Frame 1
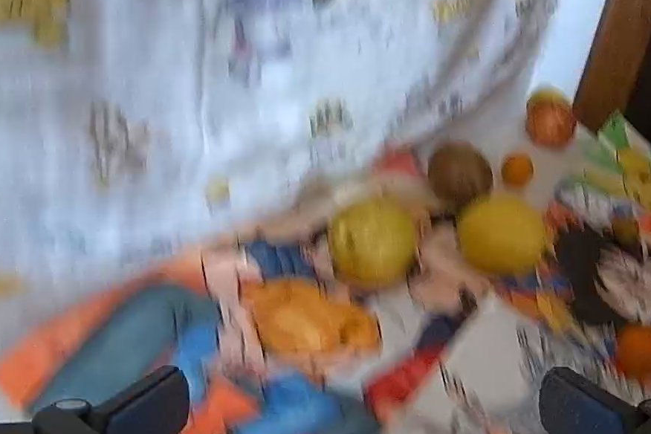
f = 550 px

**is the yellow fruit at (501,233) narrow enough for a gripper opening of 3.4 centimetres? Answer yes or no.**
no

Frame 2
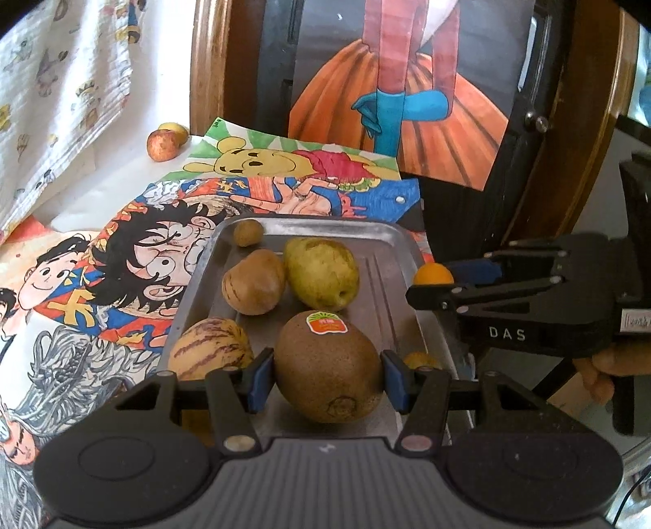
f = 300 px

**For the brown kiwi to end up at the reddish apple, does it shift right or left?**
left

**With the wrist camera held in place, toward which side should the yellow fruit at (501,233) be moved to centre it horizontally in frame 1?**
left

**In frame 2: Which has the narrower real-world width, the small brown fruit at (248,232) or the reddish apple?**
the small brown fruit

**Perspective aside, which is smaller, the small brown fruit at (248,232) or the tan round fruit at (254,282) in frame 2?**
the small brown fruit

